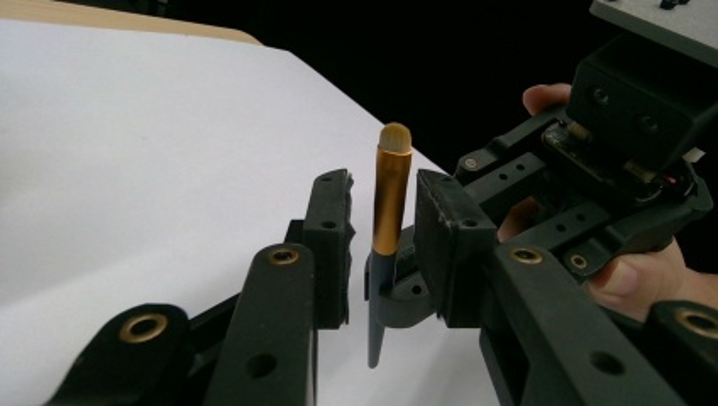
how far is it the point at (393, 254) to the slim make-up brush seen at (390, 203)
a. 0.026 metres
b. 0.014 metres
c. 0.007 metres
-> a
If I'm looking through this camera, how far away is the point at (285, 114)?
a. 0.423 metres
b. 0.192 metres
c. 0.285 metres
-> a
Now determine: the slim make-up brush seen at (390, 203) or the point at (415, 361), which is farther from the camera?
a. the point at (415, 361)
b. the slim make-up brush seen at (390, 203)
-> a
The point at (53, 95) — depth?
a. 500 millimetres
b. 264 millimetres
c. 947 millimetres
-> b
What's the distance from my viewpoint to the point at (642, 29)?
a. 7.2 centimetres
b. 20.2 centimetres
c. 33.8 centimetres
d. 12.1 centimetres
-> d
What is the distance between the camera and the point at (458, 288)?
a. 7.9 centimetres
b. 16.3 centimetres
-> a
